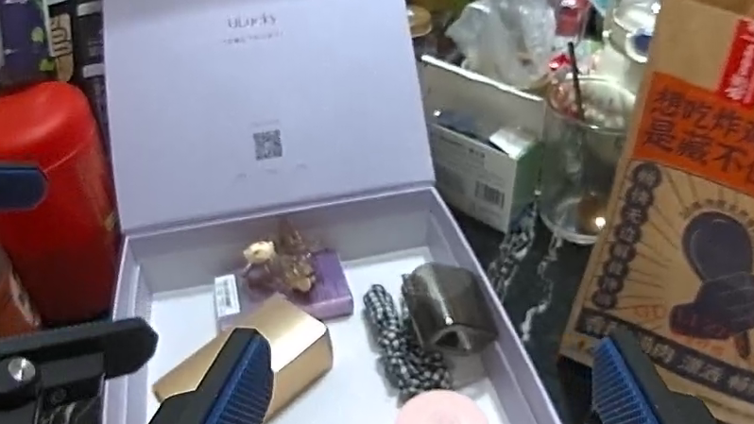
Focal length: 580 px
Prompt: If this shot were displayed mirrored, like a selfie preview, is the gold ornament on the right or left of the dark metal cuff?
Response: Right.

Prompt: If a scanner read this picture from top to bottom, which of the red canister or the dark metal cuff would get scanned first?
Response: The red canister.

Prompt: Approaching the dark metal cuff to sweep it over to the gold ornament: come at it from the right or left, in camera terms?
Response: Right.

